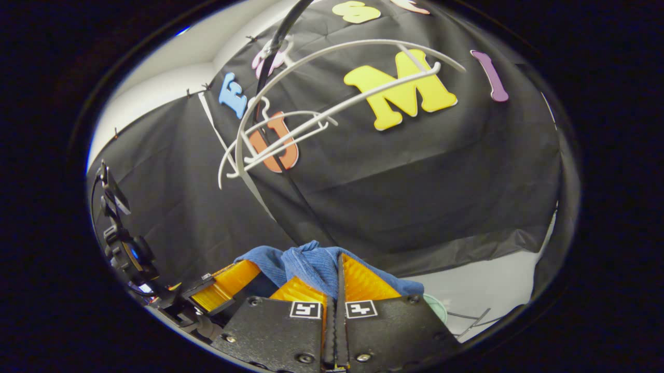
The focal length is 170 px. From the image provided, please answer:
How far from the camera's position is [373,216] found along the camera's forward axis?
761 millimetres

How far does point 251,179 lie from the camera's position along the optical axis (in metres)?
0.956

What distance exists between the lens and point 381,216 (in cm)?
74.7

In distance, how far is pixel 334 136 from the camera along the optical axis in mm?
641

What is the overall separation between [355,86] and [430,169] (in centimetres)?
46.0

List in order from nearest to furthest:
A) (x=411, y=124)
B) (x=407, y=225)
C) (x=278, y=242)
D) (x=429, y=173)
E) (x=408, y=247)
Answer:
(x=411, y=124)
(x=429, y=173)
(x=407, y=225)
(x=408, y=247)
(x=278, y=242)

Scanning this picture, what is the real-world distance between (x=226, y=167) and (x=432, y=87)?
111.4 cm

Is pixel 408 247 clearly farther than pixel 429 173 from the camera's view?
Yes

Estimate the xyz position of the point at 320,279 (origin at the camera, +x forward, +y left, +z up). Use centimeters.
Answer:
(9.7, 0.9, -6.7)

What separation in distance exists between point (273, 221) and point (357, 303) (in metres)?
1.008

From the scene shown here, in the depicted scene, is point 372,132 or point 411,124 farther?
point 372,132

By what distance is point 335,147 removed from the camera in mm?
661

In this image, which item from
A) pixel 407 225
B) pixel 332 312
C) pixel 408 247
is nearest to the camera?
pixel 332 312

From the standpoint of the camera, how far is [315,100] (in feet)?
1.964

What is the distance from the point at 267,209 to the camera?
39.75 inches

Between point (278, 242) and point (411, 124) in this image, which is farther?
point (278, 242)

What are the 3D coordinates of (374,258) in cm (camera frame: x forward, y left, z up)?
(95.3, -26.1, -49.0)

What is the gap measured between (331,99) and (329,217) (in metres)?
0.636

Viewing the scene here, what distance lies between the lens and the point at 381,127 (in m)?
0.554

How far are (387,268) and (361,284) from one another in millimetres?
1067

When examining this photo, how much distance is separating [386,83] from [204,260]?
1.433 metres

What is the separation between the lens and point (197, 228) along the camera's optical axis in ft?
2.373

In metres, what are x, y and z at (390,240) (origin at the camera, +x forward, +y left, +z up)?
(0.818, -0.303, -0.303)
